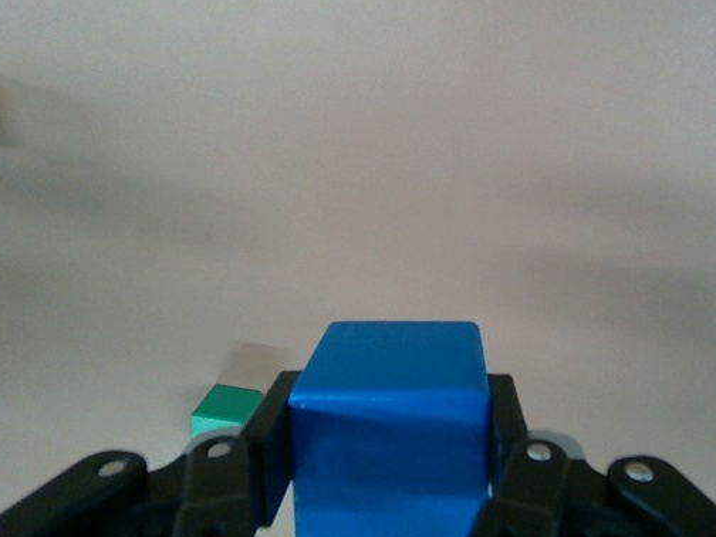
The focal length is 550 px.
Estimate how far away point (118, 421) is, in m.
0.56
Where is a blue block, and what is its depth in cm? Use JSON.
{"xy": [391, 407], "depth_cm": 12.9}
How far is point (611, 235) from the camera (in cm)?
47.4
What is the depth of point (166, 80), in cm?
46.5
